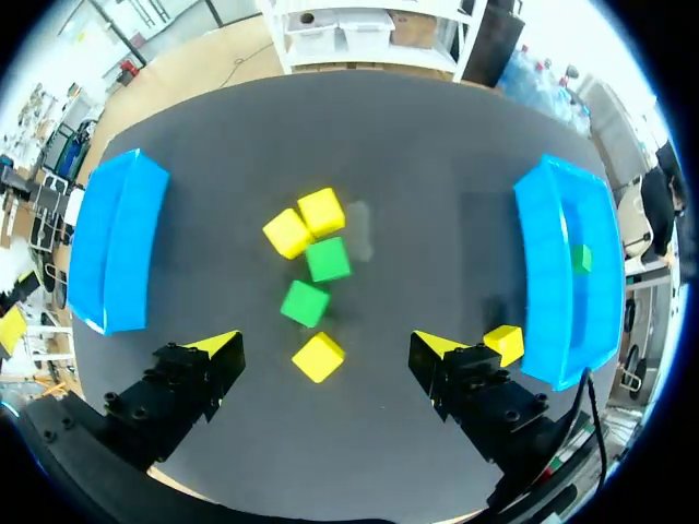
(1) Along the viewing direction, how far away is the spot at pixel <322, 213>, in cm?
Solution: about 18.7 cm
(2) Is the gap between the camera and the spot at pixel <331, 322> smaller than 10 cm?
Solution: no
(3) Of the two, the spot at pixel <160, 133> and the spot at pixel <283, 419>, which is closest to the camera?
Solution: the spot at pixel <283, 419>
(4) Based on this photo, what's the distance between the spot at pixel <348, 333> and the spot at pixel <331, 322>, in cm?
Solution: about 1.8 cm
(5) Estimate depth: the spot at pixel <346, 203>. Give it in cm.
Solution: about 21.6 cm
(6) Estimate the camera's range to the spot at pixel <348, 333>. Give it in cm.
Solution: about 19.6 cm
